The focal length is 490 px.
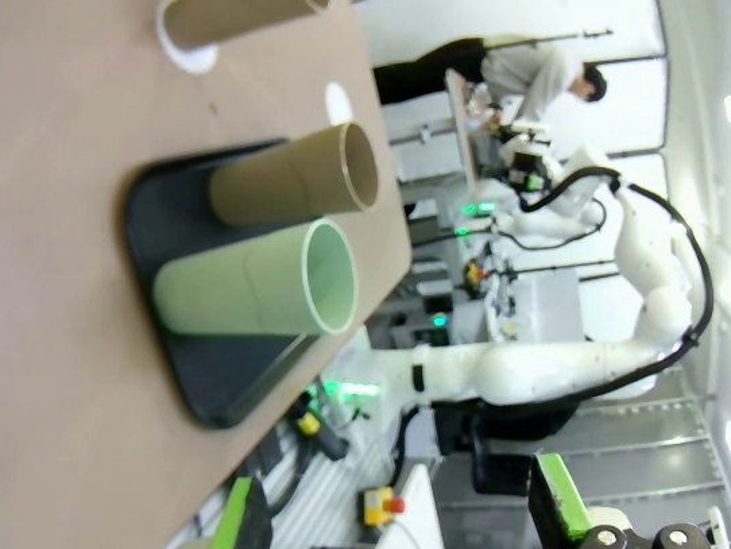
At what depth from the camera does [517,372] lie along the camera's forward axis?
2.783ft

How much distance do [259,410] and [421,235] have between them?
185.7 centimetres

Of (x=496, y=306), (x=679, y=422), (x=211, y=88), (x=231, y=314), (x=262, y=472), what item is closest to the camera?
(x=231, y=314)

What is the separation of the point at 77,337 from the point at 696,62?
4389mm

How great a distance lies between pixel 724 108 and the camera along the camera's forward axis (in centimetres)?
295.5

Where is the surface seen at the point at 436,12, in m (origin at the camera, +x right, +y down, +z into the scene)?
(0.499, -1.844, 3.108)

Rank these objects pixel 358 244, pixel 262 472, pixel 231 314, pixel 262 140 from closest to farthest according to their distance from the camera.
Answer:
pixel 231 314
pixel 262 140
pixel 262 472
pixel 358 244

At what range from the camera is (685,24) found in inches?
115.78

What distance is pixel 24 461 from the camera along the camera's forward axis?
261 mm

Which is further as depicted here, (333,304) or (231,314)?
(333,304)

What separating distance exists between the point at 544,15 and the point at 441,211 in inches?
73.36

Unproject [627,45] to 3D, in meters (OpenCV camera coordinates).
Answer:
(1.941, -1.721, 3.016)

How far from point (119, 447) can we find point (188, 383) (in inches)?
3.79

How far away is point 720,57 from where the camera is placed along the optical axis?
110.89 inches

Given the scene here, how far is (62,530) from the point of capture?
0.274 m

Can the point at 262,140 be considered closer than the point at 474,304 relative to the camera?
Yes

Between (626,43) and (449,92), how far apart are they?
213.1 centimetres

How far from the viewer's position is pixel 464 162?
201.2 centimetres

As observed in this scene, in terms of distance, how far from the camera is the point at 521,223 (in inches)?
82.90

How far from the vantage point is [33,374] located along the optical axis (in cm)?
28.1

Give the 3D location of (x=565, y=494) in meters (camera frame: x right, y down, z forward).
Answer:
(0.048, 0.051, 0.101)

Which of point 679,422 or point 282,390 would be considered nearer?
point 282,390

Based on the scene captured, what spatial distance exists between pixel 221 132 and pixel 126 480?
36.6 centimetres
